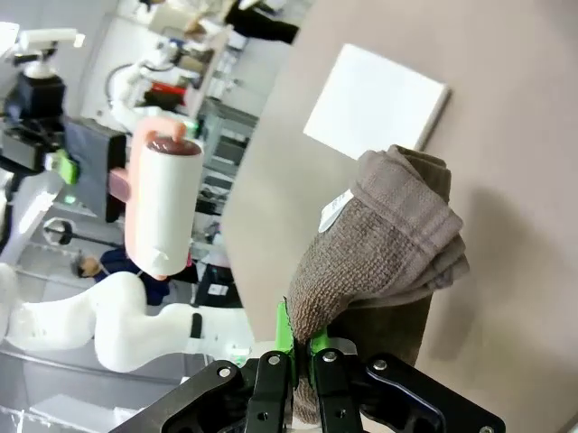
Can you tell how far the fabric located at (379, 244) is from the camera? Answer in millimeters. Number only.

112

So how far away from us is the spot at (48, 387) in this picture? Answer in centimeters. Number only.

254.1

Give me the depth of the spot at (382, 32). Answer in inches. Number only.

15.1

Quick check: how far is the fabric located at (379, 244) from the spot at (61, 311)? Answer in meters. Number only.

0.674

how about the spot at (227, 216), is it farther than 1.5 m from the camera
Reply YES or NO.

NO.

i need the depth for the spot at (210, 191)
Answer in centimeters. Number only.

209.9

